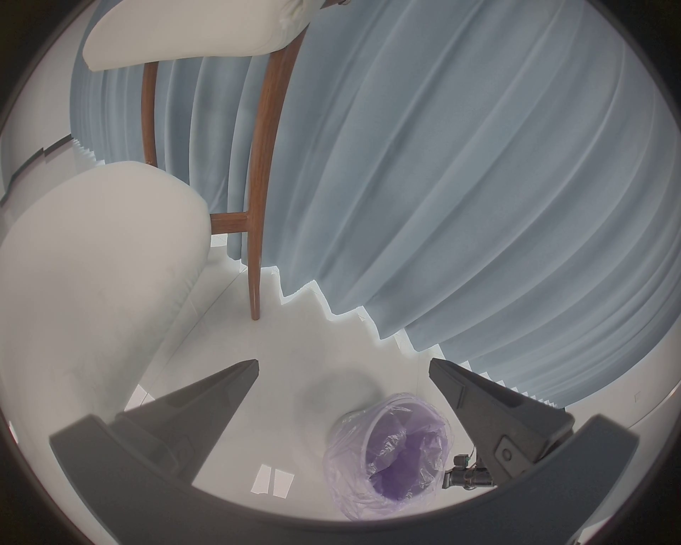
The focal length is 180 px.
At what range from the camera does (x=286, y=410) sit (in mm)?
425

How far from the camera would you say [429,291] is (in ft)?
1.575

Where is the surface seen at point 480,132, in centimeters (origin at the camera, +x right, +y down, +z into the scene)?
(23.7, -23.7, 21.5)

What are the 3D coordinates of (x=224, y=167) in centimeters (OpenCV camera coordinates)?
(-33.9, -31.0, 44.0)

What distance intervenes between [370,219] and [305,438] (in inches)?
24.24

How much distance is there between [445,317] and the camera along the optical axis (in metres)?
0.561

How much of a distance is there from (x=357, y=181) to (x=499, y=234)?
0.335 metres

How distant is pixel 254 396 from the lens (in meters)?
0.416

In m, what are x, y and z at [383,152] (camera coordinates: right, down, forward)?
(0.099, -0.272, 0.362)

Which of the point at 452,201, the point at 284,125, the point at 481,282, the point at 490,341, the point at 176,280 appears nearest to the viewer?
the point at 176,280

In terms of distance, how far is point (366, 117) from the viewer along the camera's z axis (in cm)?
26.2

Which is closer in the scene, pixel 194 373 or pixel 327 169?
pixel 327 169

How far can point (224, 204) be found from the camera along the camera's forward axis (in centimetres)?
53.1

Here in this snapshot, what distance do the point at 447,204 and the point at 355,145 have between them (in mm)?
241

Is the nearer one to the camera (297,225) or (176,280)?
(176,280)

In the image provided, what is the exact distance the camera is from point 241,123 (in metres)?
0.295

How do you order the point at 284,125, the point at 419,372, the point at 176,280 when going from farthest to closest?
the point at 419,372, the point at 284,125, the point at 176,280

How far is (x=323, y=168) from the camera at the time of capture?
35.0 cm

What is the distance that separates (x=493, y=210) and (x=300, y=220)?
0.456m

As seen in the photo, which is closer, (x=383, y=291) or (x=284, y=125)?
(x=284, y=125)

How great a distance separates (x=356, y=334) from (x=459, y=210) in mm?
532

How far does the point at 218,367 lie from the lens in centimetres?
41.9

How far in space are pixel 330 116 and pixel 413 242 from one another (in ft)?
1.132
